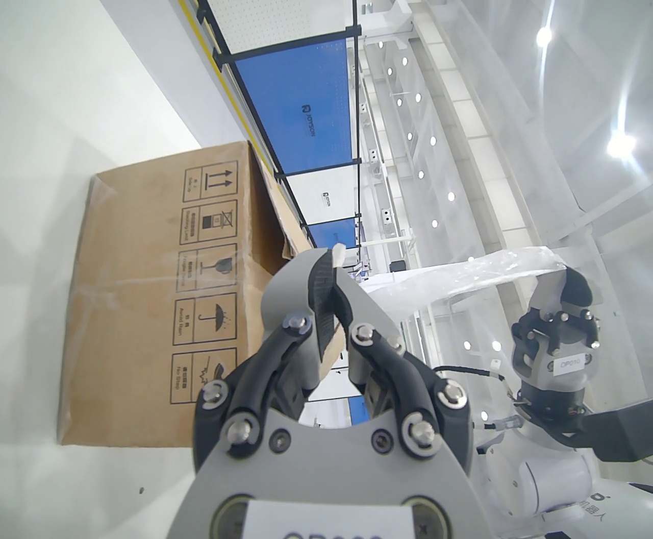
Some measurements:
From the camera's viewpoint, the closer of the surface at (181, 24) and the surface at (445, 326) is the surface at (181, 24).
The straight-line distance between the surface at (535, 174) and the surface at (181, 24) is 5.90 meters.
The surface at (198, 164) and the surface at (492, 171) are 6.68 meters apart.
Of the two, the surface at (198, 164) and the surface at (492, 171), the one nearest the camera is the surface at (198, 164).
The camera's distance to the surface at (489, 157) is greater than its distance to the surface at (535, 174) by 0.80 meters.
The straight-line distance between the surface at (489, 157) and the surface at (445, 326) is 4.46 meters.
